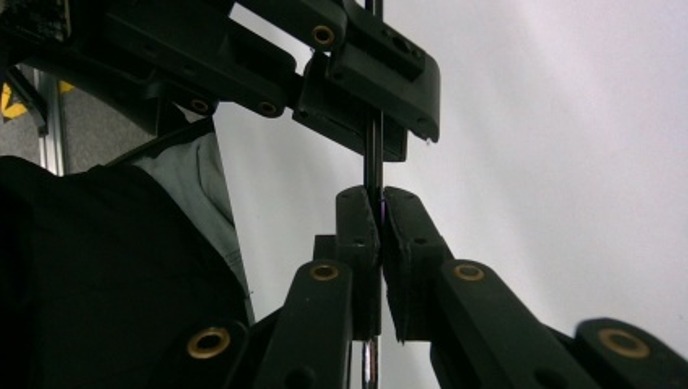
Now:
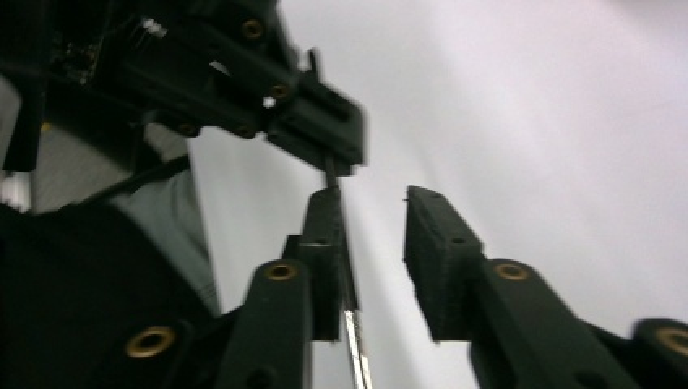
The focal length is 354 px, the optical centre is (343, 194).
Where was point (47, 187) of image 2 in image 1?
[78, 146]
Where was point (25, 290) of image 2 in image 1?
[55, 254]
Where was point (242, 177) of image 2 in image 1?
[269, 143]
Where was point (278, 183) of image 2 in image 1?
[307, 151]
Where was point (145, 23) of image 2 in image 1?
moved
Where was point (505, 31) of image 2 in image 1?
out of view
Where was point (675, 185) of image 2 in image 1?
out of view
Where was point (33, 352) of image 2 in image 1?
[66, 315]
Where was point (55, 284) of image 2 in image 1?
[84, 248]
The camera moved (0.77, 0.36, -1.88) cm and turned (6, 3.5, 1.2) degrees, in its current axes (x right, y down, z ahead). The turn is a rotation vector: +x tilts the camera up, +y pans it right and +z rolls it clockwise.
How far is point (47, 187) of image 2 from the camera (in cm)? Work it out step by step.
In image 1: (78, 146)
Lens distortion: small
With the camera's turn undone = (78, 146) rotated by (-6, -3.5, -1.2) degrees = (44, 188)
Parallax in x = 44 − 47 = -3 px, too small to triangulate
Depth by eye ≈ 111.5 cm
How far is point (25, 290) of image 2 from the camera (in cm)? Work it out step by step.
In image 1: (55, 254)
Lens distortion: small
With the camera's turn undone = (55, 254) rotated by (-6, -3.5, -1.2) degrees = (11, 304)
Parallax in x = 11 − 25 = -14 px
Pixels from centre = 11 − 343 = -332 px
Depth = (focal length × move right − pixels from centre × move ahead) / parallax = (354 × 0.77 − (-332) × (-1.88)) / (-14) = (272.58 − 624.16) / (-14) = -351.58 / (-14) = 25.1 cm
